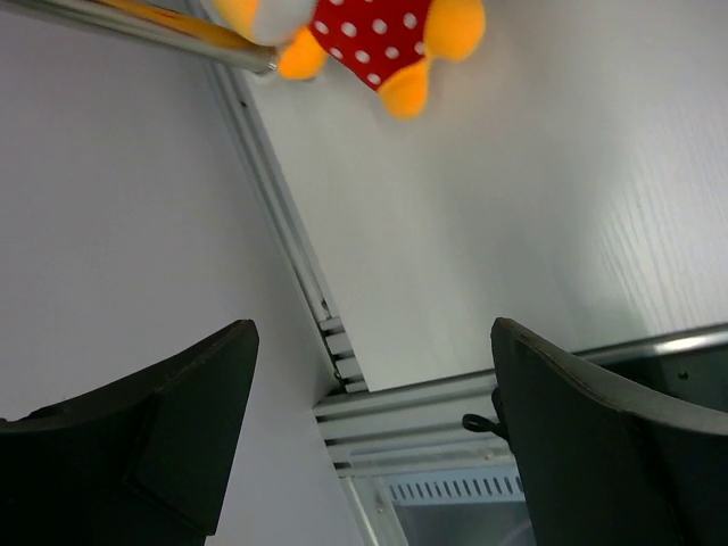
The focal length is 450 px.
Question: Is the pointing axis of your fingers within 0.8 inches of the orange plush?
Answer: Yes.

